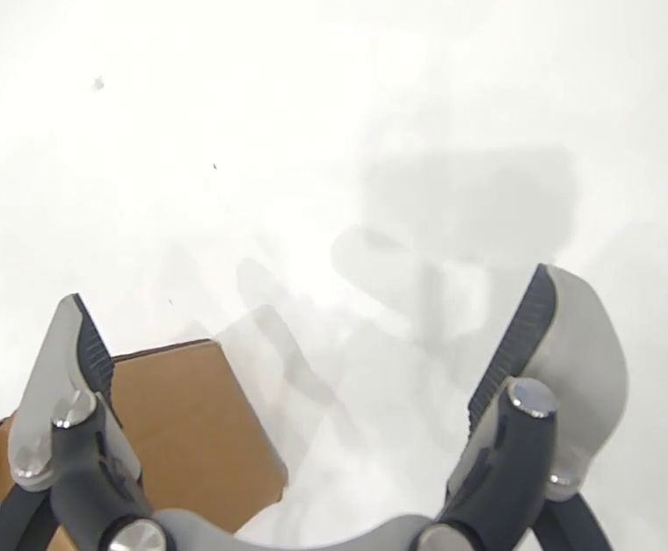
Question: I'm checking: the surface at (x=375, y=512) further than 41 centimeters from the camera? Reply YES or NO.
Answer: NO

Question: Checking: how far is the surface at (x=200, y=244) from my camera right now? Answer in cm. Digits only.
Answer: 21.2

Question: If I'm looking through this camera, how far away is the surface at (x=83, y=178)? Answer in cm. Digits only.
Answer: 25.0

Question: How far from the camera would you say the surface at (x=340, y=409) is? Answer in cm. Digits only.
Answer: 18.5

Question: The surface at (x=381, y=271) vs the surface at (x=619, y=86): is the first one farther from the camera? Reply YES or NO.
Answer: YES

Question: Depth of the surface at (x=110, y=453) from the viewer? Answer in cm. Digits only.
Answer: 7.6

